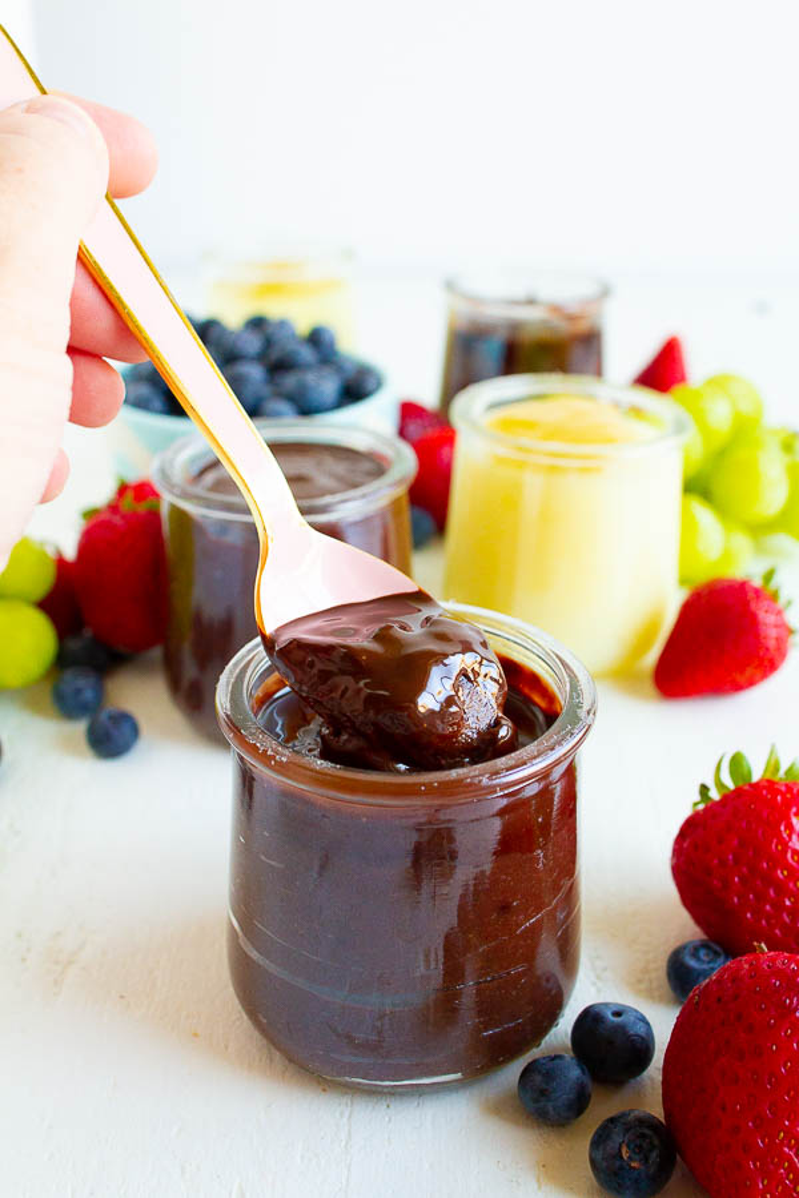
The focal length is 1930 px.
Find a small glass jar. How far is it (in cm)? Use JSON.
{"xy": [405, 888], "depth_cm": 40.6}
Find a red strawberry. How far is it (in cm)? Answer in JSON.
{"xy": [124, 571], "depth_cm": 55.4}
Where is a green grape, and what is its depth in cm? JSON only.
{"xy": [699, 541], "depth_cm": 60.6}
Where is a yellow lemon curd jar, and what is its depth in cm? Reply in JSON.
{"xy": [569, 510], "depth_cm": 55.1}
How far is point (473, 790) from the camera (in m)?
0.40
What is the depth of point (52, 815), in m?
0.51
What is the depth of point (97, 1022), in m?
0.44
